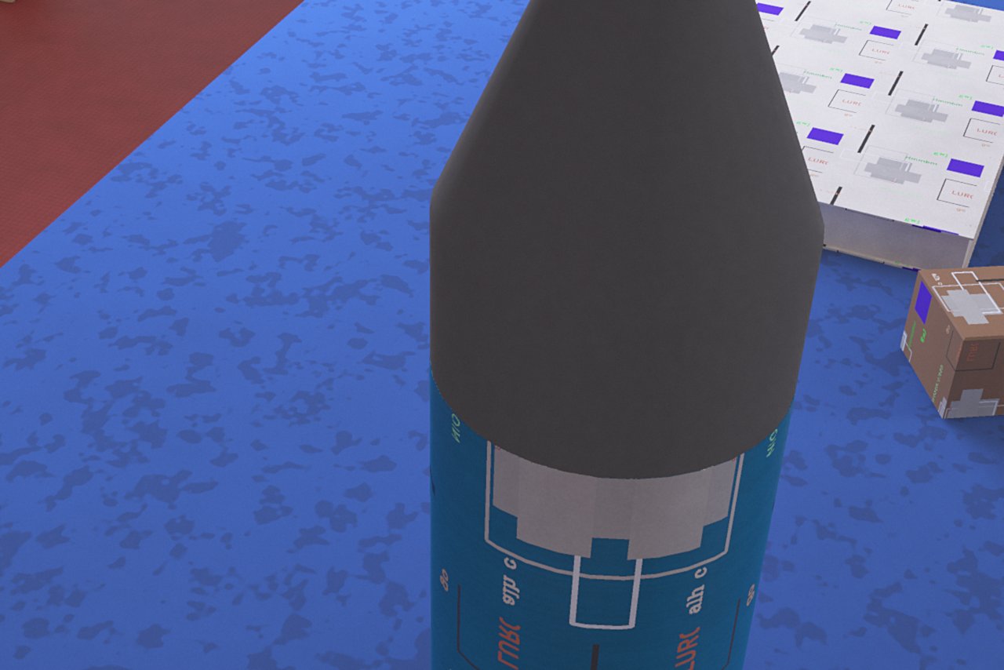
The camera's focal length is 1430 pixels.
**Question:** Which has the larger distance to the camera, the spot at (x=399, y=311) or the spot at (x=669, y=288)? Answer in a sentence.
**Answer:** The spot at (x=399, y=311) is the farther one.

**Question:** Which has the larger distance to the camera, the spot at (x=791, y=28) or the spot at (x=491, y=326)? Answer in a sentence.
**Answer:** The spot at (x=791, y=28) is the farther one.

**Question:** Which has the larger distance to the camera, the spot at (x=520, y=256) or the spot at (x=549, y=627)? Answer in a sentence.
**Answer:** The spot at (x=549, y=627) is the farther one.

